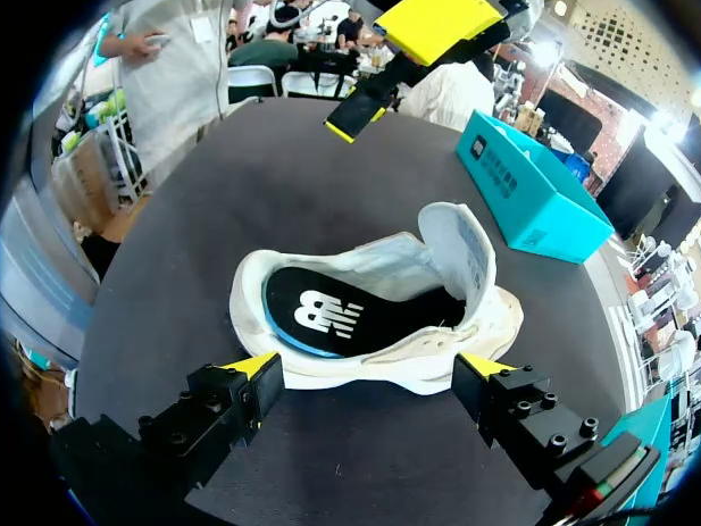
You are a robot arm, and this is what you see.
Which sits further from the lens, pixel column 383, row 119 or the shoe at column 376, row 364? pixel column 383, row 119
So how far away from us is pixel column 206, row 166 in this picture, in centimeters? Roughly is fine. 37 cm
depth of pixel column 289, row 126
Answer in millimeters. 493 mm
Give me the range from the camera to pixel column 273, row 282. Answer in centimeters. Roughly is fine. 14 cm
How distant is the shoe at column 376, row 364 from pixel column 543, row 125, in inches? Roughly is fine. 240 in
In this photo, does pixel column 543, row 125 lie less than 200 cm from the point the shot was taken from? no
